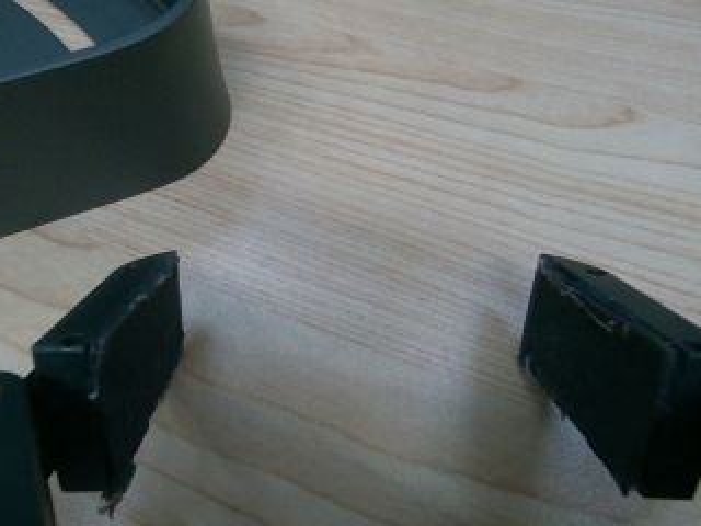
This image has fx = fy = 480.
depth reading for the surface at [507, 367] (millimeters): 104
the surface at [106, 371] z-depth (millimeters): 58
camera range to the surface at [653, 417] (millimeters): 64
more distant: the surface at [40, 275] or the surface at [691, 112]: surface at [691, 112]
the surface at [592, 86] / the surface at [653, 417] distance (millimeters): 115
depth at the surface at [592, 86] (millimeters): 147
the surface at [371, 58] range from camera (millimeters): 147
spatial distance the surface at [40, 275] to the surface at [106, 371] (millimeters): 63
